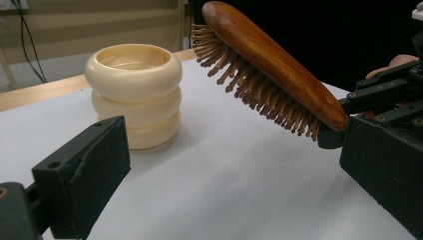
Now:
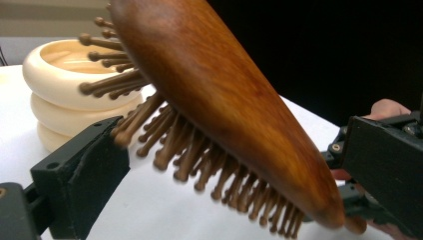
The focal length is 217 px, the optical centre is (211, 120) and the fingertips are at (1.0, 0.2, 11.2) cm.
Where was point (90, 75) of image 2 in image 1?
[139, 70]
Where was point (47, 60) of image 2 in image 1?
[102, 63]
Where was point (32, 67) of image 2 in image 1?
[92, 69]
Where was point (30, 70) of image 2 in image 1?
[91, 72]
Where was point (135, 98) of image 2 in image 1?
[175, 89]
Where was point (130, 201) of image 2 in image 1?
[182, 178]
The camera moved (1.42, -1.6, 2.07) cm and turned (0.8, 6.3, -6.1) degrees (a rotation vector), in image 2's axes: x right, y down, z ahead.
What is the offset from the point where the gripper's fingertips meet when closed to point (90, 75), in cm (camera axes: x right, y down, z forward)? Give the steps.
Match in image 1: (139, 70)
Lens distortion: small
With the camera's turn undone = (139, 70) rotated by (-0.8, -6.3, 6.1) degrees = (118, 62)
Parallax in x = 118 - 90 = 28 px
Pixels from centre = 118 - 211 = -93 px
Depth = (focal length * move right - pixels from centre * move ahead) / parallax = (217 * 1.42 - (-93) * 2.07) / 28 = (308.14 - (-192.51)) / 28 = 500.65 / 28 = 17.9 cm
Right of the camera = (x - centre x) * depth / focal length = (90 - 211) * 17.9 / 217 = -10.0 cm
Down from the camera = (y - centre y) * depth / focal length = (75 - 120) * 17.9 / 217 = -3.7 cm
From the fingertips = (right, down, depth) - fingertips = (-10.0, -3.7, 17.9) - (1.0, 0.2, 11.2) = (-11.0, -3.9, 6.7) cm
Between the fingers? no
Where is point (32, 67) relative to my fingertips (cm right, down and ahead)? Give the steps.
Match in image 1: (92, 69)
Lens distortion: small
With the camera's turn undone = (92, 69) rotated by (-0.8, -6.3, 6.1) degrees = (66, 54)
Parallax in x = 66 - 32 = 34 px
Pixels from centre = 66 - 211 = -145 px
Depth = (focal length * move right - pixels from centre * move ahead) / parallax = (217 * 1.42 - (-145) * 2.07) / 34 = (308.14 - (-300.15)) / 34 = 608.29 / 34 = 17.9 cm
Right of the camera = (x - centre x) * depth / focal length = (32 - 211) * 17.9 / 217 = -14.8 cm
Down from the camera = (y - centre y) * depth / focal length = (67 - 120) * 17.9 / 217 = -4.4 cm
From the fingertips = (right, down, depth) - fingertips = (-14.8, -4.4, 17.9) - (1.0, 0.2, 11.2) = (-15.8, -4.6, 6.7) cm
Between the fingers? no
